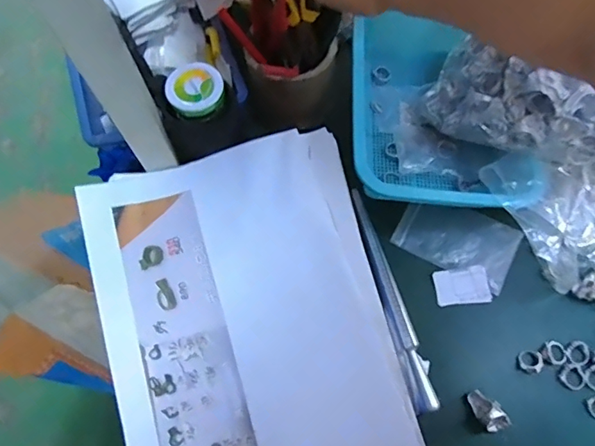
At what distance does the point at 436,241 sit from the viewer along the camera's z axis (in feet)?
1.732

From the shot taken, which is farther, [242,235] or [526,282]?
[526,282]

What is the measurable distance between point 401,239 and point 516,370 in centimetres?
17.1

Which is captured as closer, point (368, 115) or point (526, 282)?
point (526, 282)

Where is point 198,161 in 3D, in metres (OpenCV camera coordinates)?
(-0.093, -0.058, 0.450)

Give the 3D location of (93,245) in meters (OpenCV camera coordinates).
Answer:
(-0.174, 0.019, 0.411)

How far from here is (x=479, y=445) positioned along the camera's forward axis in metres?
0.449

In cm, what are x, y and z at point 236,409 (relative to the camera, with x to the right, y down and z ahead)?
(-4.8, 14.8, 38.0)

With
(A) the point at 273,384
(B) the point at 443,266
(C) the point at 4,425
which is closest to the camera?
(A) the point at 273,384

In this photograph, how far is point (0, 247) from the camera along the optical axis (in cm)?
75.2

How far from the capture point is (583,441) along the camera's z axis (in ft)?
1.470

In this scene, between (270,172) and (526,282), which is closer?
(270,172)

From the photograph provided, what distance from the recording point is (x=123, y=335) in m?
0.395

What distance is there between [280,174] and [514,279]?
0.902 ft

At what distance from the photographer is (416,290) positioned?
0.506 m

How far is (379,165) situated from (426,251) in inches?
4.24

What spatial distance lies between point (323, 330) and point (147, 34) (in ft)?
1.321

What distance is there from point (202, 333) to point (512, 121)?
35.4 cm

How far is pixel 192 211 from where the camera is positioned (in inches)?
17.28

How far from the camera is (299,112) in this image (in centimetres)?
59.1

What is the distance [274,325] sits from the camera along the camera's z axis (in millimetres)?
394

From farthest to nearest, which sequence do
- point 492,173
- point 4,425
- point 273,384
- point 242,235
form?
point 4,425 → point 492,173 → point 242,235 → point 273,384

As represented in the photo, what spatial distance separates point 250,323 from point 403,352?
0.165 meters
